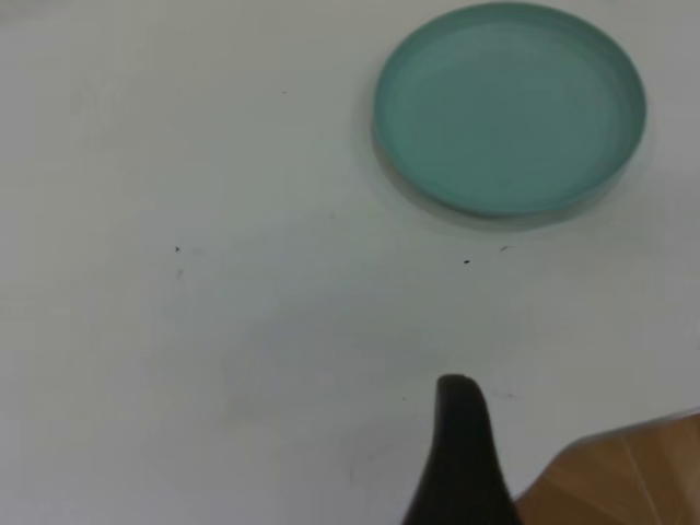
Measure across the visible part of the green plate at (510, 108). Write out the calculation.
True size ~ 20.4 cm
Opposite edges: (374, 109), (645, 109)
Size in the image = 645 - 374 = 271 px
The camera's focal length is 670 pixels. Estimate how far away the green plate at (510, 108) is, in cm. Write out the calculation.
Distance = focal length * true size / size in the image = 670 * 20.4 / 271 = 50.4 cm
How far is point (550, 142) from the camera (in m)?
0.51
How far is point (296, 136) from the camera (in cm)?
53.6
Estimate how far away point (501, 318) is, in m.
0.45
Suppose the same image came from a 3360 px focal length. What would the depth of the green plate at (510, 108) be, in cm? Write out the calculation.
Distance = focal length * true size / size in the image = 3360 * 20.4 / 271 = 252.9 cm
